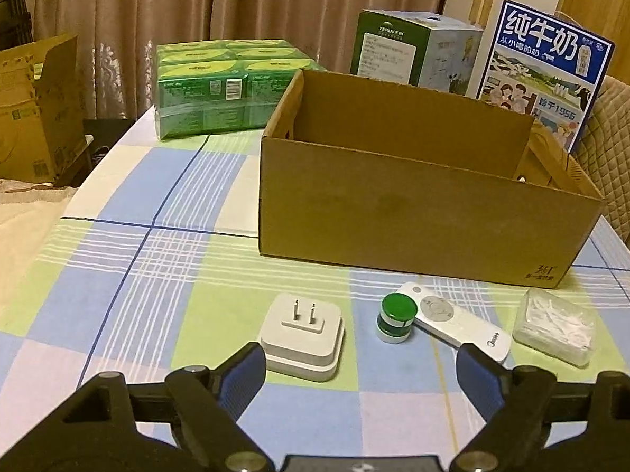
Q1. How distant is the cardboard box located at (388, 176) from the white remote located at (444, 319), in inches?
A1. approx. 5.3 inches

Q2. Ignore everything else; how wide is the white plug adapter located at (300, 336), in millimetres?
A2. approx. 61 millimetres

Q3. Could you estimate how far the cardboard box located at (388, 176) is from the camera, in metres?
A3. approx. 0.321 metres

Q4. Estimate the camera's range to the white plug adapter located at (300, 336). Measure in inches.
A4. approx. 11.2 inches

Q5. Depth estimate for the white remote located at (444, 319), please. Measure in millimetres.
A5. approx. 342 millimetres

